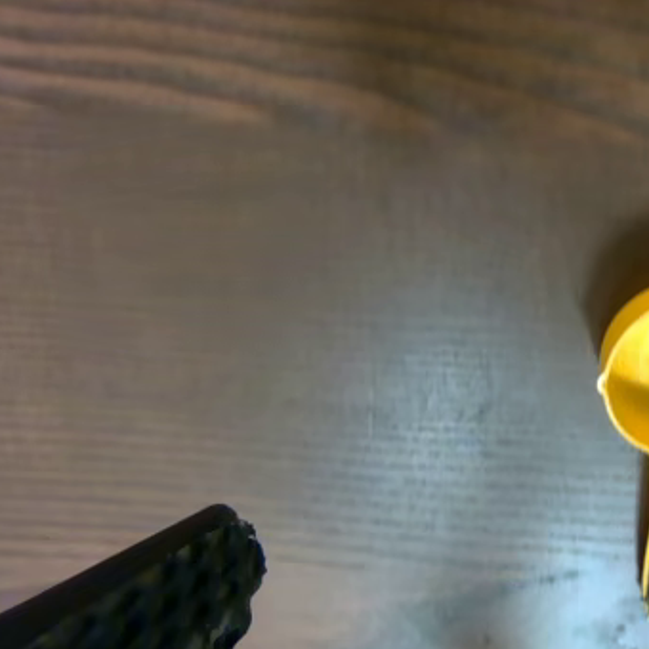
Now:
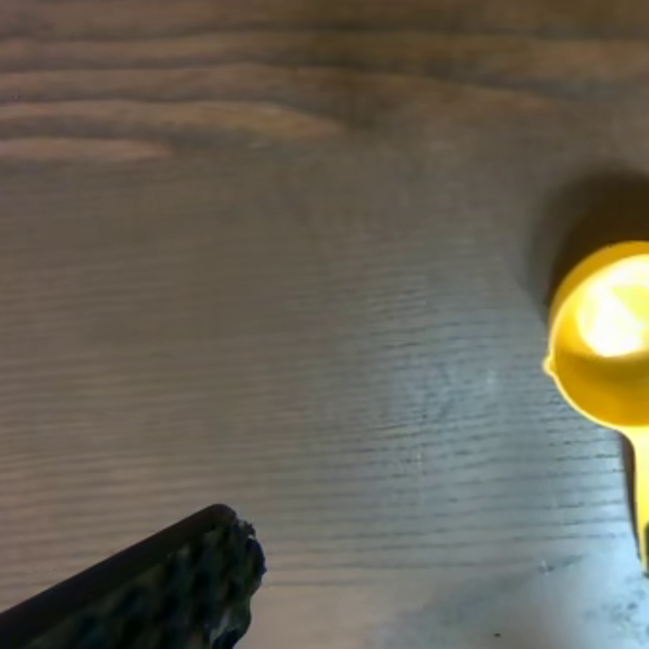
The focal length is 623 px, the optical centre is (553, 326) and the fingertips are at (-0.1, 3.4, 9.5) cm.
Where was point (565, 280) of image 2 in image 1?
[626, 306]
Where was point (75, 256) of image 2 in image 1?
[156, 204]
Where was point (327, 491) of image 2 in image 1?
[352, 473]
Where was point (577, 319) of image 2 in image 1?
[630, 344]
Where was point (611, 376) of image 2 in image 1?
out of view
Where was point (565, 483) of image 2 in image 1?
[581, 500]
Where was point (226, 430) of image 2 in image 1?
[266, 400]
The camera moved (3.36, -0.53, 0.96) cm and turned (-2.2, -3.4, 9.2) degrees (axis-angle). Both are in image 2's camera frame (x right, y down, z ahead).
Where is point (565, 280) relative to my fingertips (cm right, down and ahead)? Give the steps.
Same point in image 1: (626, 306)
Lens distortion: small
Without the rotation = (626, 306) rotated by (2.2, 3.4, -9.2) degrees = (658, 267)
Parallax in x = 658 - 565 = 93 px
Pixels from centre = 658 - 553 = 105 px
Depth = (focal length · move right - pixels from centre · move ahead) / parallax = (623 · 3.36 - 105 · 0.96) / 93 = (2093.28 - 100.8) / 93 = 1992.48 / 93 = 21.4 cm
Right of the camera = (x - centre x) · depth / focal length = (565 - 553) · 21.4 / 623 = 0.4 cm
Down from the camera = (y - centre y) · depth / focal length = (280 - 326) · 21.4 / 623 = -1.6 cm
Offset = (right, down, depth) - fingertips = (0.4, -1.6, 21.4) - (-0.1, 3.4, 9.5) = (0.5, -5.0, 11.9) cm
Is that point where the fingertips would close? no
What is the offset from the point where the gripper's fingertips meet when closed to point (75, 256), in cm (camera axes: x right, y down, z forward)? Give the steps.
Same point in image 1: (156, 204)
Lens distortion: small
Without the rotation = (156, 204) rotated by (2.2, 3.4, -9.2) degrees = (188, 244)
Parallax in x = 188 - 75 = 113 px
Pixels from centre = 188 - 553 = -365 px
Depth = (focal length · move right - pixels from centre · move ahead) / parallax = (623 · 3.36 - (-365) · 0.96) / 113 = (2093.28 - (-350.4)) / 113 = 2443.68 / 113 = 21.6 cm
Right of the camera ≈ -16.8 cm
Down from the camera ≈ -2.5 cm
Offset = (right, down, depth) - fingertips = (-16.8, -2.5, 21.6) - (-0.1, 3.4, 9.5) = (-16.7, -5.9, 12.1) cm
Is that point where the fingertips would close? no
